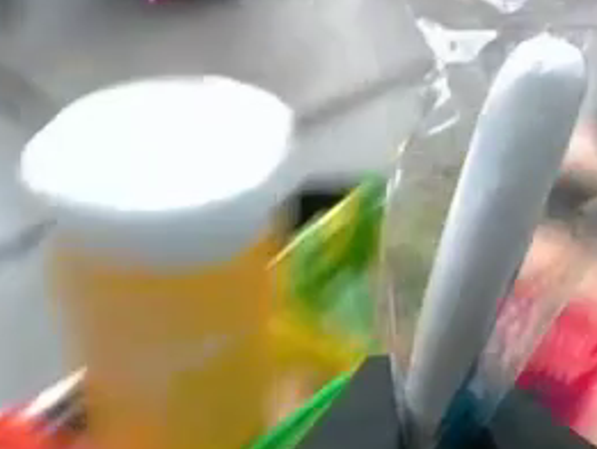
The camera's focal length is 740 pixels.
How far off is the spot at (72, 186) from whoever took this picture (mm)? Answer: Looks like 302mm.
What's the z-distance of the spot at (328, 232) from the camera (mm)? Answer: Depth: 552mm.
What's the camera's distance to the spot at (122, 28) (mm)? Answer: Looks like 3617mm.
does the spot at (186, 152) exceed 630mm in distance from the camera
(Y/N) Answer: N
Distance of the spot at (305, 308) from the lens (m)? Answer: 0.544m, roughly.
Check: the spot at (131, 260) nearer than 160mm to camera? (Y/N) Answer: N
